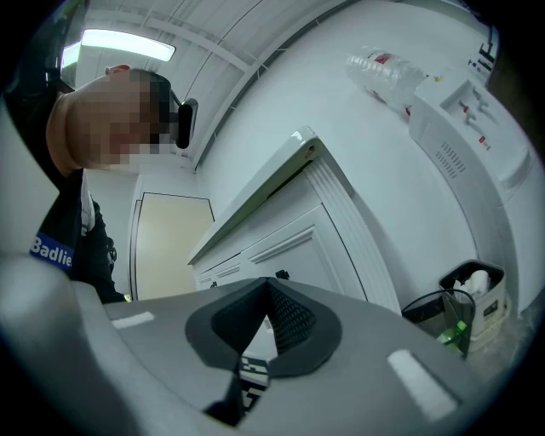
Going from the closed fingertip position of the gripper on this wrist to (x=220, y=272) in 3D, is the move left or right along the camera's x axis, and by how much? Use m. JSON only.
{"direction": "left", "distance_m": 0.208}

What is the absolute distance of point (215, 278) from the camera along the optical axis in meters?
0.54

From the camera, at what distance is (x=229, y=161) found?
150.5cm

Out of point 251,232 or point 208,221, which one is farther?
point 208,221

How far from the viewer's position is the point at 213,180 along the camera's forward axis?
1.78 metres

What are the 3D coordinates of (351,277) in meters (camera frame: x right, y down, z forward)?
(0.141, 0.109, 0.192)

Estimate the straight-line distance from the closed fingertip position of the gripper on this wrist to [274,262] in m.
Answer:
0.22

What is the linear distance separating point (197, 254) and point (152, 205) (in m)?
1.18

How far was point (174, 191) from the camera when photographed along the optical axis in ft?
5.64

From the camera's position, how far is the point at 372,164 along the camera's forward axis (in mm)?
519

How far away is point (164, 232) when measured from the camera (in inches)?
44.05

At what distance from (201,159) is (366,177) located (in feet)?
8.73

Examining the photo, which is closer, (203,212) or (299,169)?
(299,169)

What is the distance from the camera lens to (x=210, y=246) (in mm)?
562

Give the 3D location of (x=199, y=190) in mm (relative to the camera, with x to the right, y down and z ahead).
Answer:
(-1238, -442, 2035)

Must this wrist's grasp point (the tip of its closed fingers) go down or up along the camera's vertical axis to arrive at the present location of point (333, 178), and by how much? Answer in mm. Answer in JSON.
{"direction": "up", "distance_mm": 127}

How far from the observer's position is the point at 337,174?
0.34 metres

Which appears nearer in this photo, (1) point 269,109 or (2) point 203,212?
(1) point 269,109

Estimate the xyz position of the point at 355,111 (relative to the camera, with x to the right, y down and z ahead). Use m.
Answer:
(0.503, -0.620, 0.557)

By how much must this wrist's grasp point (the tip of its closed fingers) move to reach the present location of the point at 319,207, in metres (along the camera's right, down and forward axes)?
(0.103, -0.070, 0.138)

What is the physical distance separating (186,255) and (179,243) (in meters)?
0.16

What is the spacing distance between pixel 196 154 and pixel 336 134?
7.707 ft

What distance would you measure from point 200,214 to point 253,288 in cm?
174.7

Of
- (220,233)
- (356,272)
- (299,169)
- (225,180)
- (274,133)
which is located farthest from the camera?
(225,180)

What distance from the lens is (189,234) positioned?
4.263ft

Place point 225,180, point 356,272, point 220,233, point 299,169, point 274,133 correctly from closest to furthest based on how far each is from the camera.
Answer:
point 356,272 < point 299,169 < point 220,233 < point 274,133 < point 225,180

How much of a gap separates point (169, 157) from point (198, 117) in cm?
97.0
